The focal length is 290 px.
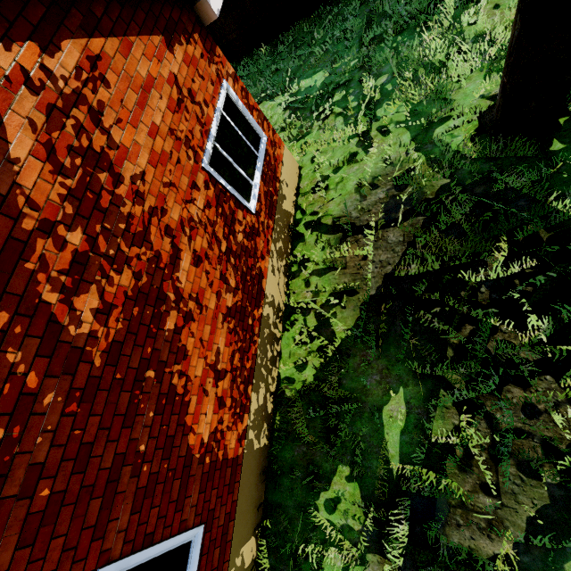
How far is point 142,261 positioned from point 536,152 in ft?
21.1

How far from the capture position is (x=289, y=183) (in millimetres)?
7086

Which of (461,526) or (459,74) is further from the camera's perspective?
(459,74)

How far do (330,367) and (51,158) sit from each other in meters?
4.79

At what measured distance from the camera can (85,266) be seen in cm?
295

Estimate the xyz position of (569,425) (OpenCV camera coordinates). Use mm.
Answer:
(3501, 1720, 3518)

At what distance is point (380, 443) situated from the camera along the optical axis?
4.46m

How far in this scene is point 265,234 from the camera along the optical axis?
5934mm

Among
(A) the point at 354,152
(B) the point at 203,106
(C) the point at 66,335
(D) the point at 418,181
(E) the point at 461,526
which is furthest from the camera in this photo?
(A) the point at 354,152

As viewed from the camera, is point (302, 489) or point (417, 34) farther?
point (417, 34)

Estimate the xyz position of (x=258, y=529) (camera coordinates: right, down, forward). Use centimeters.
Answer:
(-46, 416, 487)

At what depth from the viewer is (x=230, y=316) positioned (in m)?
4.78

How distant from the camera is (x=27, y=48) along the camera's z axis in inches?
106

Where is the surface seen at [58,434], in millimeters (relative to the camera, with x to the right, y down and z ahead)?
(-2091, 1368, 2629)

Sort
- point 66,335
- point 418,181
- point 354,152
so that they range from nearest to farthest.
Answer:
point 66,335, point 418,181, point 354,152

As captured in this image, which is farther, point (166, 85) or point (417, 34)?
point (417, 34)

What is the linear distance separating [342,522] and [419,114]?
790 cm

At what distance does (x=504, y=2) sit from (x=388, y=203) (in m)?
5.19

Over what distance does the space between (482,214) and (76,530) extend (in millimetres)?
6760

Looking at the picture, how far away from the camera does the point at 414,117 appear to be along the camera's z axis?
20.7 feet

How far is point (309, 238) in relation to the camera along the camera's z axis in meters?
6.63

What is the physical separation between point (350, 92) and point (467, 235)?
17.5 feet

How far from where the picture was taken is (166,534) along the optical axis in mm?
3439
